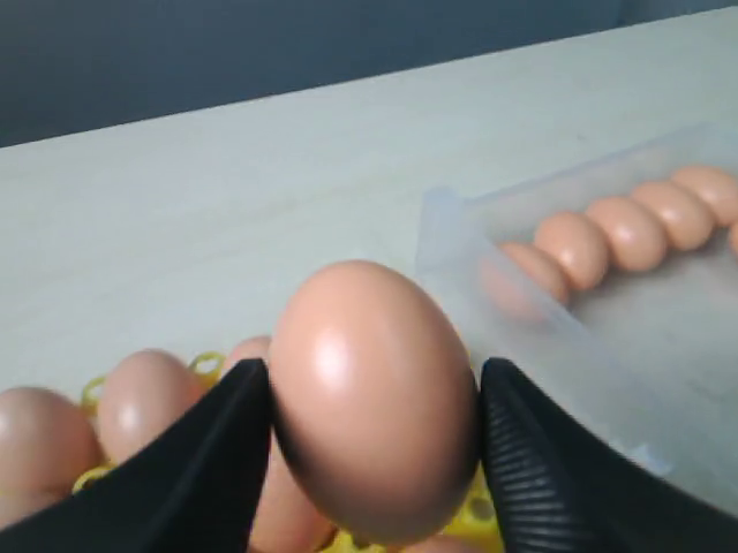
How far away does pixel (535, 492) sit from the point where this was shot?
[A] 0.085 meters [B] 0.126 meters [C] 0.186 meters [D] 0.058 meters
A

Tell me how far it is between pixel (61, 305) and pixel (25, 75).
[A] 0.430 meters [B] 0.213 meters
A

Work out how far pixel (535, 492) is from pixel (230, 240).
[A] 0.348 meters [B] 0.583 meters
A

From the camera's viewpoint, is pixel (25, 75) closer in than pixel (230, 240)?
[A] Yes [B] No
B

does the camera sit more than 0.9 meters from pixel (632, 98)
[A] No [B] Yes
A

Give me the difference in range between pixel (392, 112) and pixel (663, 301), the first being farther.
[A] 0.182 meters [B] 0.340 meters [C] 0.052 meters [D] 0.097 meters
A

Let me know the depth of pixel (61, 305).
[A] 0.070 meters [B] 0.359 meters [C] 0.121 meters [D] 0.209 meters
B

